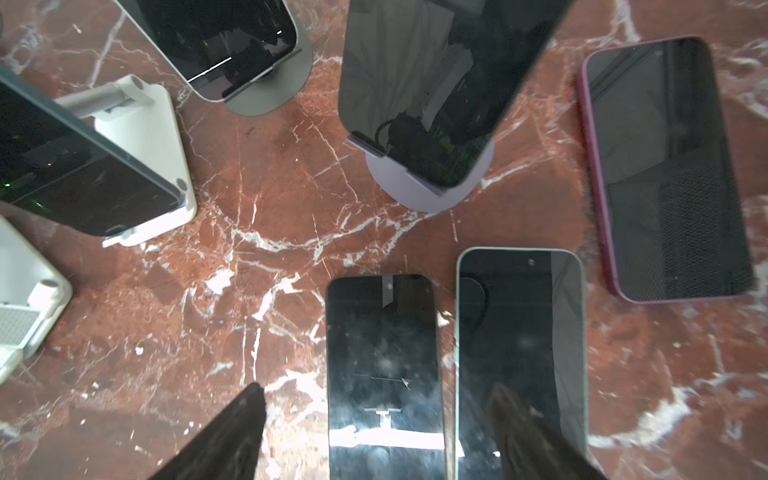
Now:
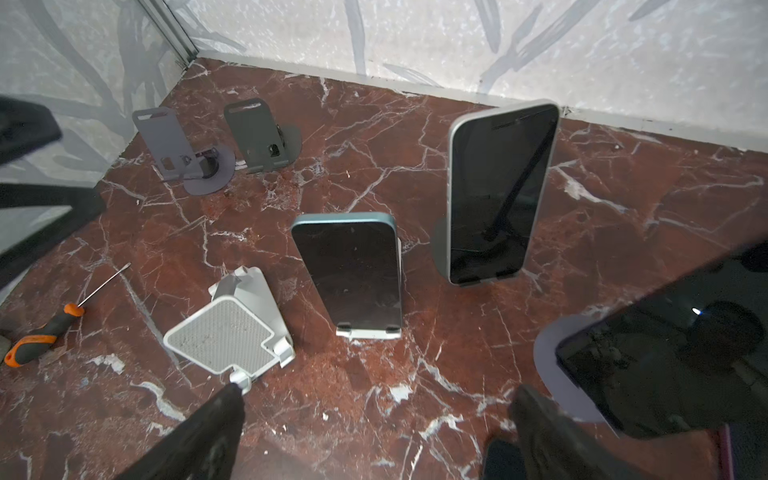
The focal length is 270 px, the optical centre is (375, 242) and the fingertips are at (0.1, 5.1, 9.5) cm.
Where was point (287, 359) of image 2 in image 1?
[59, 308]
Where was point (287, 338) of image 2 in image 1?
[51, 282]
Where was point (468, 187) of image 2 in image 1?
out of view
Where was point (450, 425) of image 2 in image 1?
[286, 290]
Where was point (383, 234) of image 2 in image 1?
out of view
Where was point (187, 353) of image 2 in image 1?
out of view
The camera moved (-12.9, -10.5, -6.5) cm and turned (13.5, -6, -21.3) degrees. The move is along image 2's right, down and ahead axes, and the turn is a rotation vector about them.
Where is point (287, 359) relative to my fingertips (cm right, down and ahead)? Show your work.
Same point in image 1: (59, 308)
Lens distortion: small
Without the rotation = (59, 308) rotated by (-13.5, 6, 21.3) degrees = (97, 257)
Shift in x = 97 − 287 = -190 px
Pixels from centre = 97 − 375 = -278 px
Depth = (focal length × move right − pixels from centre × move ahead) / shift = (270 × (-12.9) − (-278) × (-6.5)) / (-190) = (-3483 − 1807) / (-190) = -5290 / (-190) = 27.8 cm
Right of the camera ≈ -9.0 cm
Down from the camera ≈ 11.2 cm
From the fingertips = (right, down, depth) − fingertips = (-9.0, 11.2, 27.8) − (0.1, 5.1, 9.5) = (-9.1, 6.1, 18.3) cm
Is that point where the fingertips would close? no
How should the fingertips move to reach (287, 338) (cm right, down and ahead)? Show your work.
Same point in image 1: (51, 282)
Lens distortion: small
Without the rotation = (51, 282) rotated by (-13.5, 6, 21.3) degrees = (105, 233)
Shift in x = 105 − 287 = -182 px
Pixels from centre = 105 − 375 = -270 px
Depth = (focal length × move right − pixels from centre × move ahead) / shift = (270 × (-12.9) − (-270) × (-6.5)) / (-182) = (-3483 − 1755) / (-182) = -5238 / (-182) = 28.8 cm
Right of the camera ≈ -9.3 cm
Down from the camera ≈ 9.6 cm
From the fingertips = (right, down, depth) − fingertips = (-9.3, 9.6, 28.8) − (0.1, 5.1, 9.5) = (-9.4, 4.5, 19.3) cm
Is that point where the fingertips would close? no
